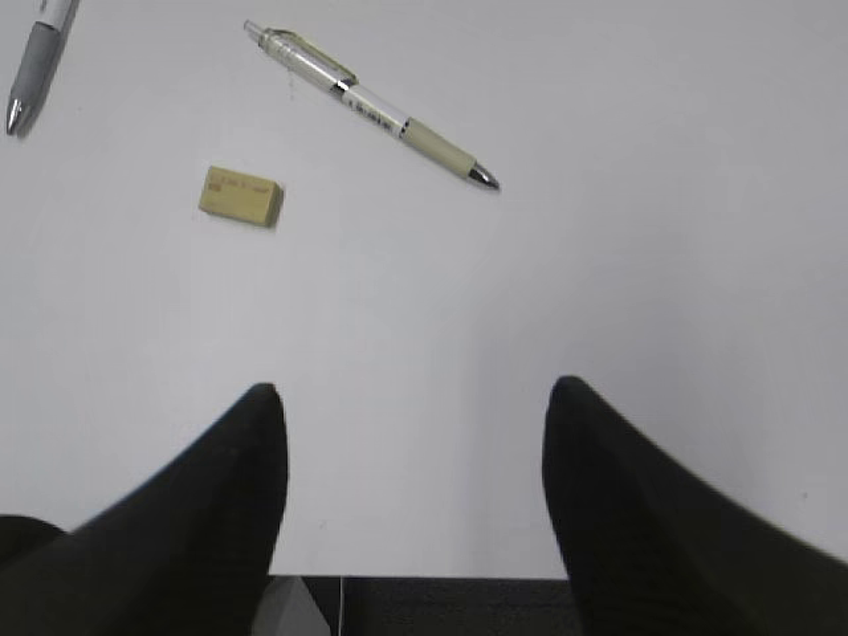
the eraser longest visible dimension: 35 millimetres
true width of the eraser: 22 millimetres
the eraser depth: 305 millimetres
